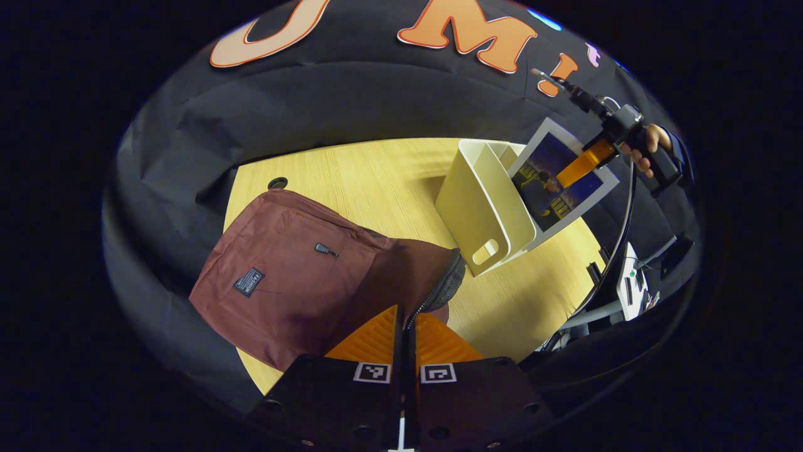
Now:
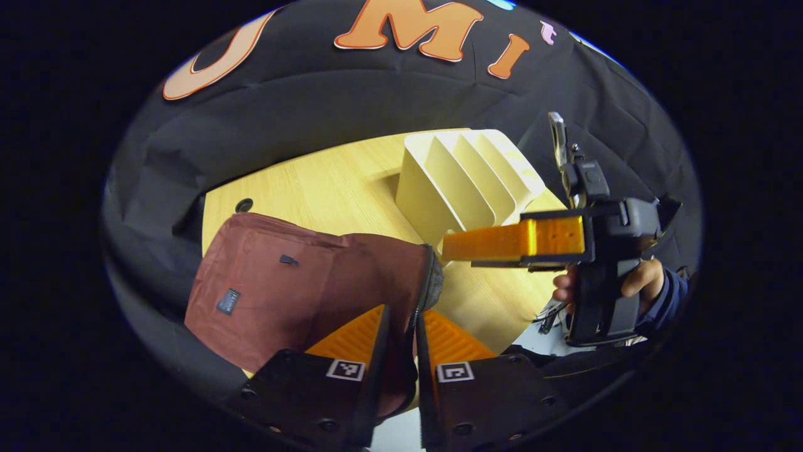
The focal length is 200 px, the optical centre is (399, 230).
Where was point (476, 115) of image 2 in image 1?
[519, 129]
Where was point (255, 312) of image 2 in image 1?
[276, 297]
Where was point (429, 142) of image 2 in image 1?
[480, 150]
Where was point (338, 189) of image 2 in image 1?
[378, 183]
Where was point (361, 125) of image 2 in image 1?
[409, 123]
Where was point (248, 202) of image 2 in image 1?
[283, 181]
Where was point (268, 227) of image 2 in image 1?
[307, 210]
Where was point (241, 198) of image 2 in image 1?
[276, 176]
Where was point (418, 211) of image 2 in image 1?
[459, 216]
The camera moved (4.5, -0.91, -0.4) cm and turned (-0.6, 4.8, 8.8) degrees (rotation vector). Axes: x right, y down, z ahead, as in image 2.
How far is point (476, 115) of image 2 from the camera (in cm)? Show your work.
Same point in image 1: (519, 129)
Lens distortion: too large to triangulate
Depth ≈ 69.5 cm
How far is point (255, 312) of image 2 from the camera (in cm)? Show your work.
Same point in image 1: (276, 297)
Lens distortion: too large to triangulate
Depth ≈ 23.4 cm
